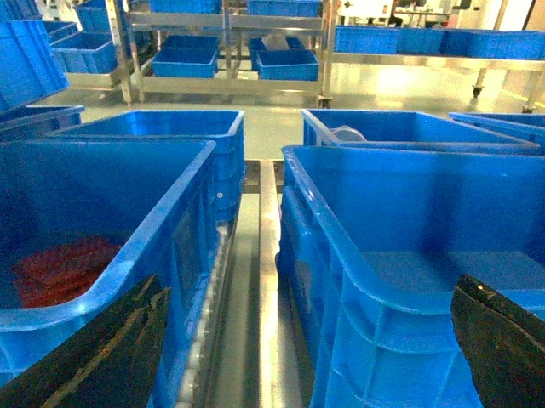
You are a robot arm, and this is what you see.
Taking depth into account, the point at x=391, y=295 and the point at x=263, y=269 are 13 inches apart.
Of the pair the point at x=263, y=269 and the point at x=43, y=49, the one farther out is the point at x=43, y=49.
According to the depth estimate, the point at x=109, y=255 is 18 inches from the camera.
